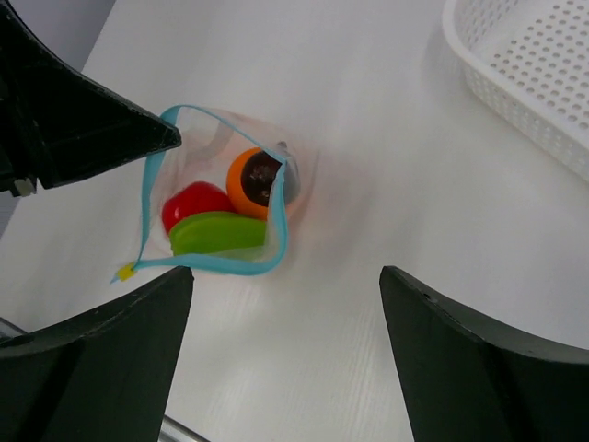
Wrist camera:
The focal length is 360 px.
From the lens, the red ball is about 352 millimetres away.
The left-right offset of the red ball with respect to the end effector is 87 millimetres left.
The approach depth from the fingertips to the basket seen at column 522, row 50 is about 295 millimetres.
In this image, the basket sits on the gripper's right.
